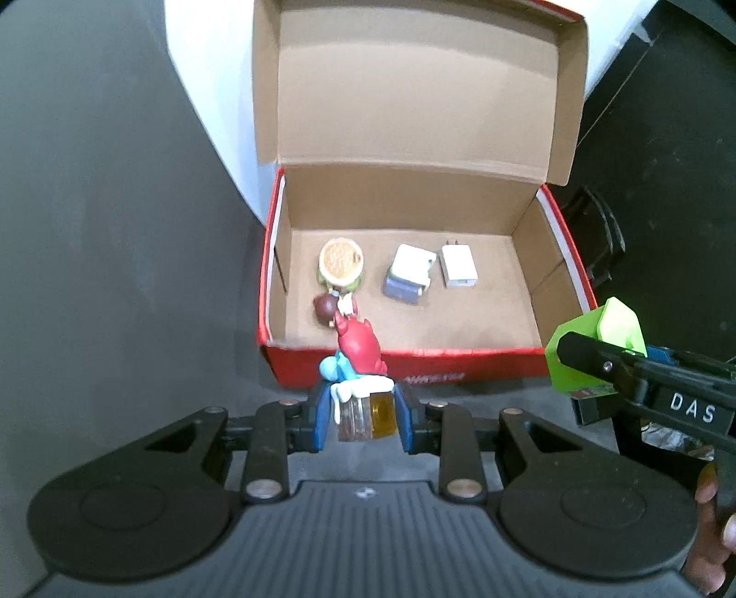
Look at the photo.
<question>Using depth, how far is the red box at pixel x=483, y=366 from the white charger at pixel x=459, y=272? Report lengths in mm. Answer in JSON.</question>
<answer>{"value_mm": 142}</answer>
<question>Depth to the red box at pixel x=483, y=366, please. Report lengths in mm. Answer in JSON.</question>
<answer>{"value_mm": 298}</answer>
<question>What's the range from the camera to the white charger at pixel x=459, y=272? Report lengths in mm. Answer in JSON.</question>
<answer>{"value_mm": 403}</answer>
<question>Can you tell me whether the spot at x=566, y=72 or the spot at x=82, y=308 is closer to the camera? Answer in JSON.</question>
<answer>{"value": "spot at x=82, y=308"}</answer>
<question>What's the distance from my viewpoint to the spot at x=232, y=29? Report lengths in mm. Answer in JSON.</question>
<answer>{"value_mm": 279}</answer>
<question>How far is the spot at x=225, y=308 from where the picture was taken? Report lengths in mm. Answer in JSON.</question>
<answer>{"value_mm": 309}</answer>
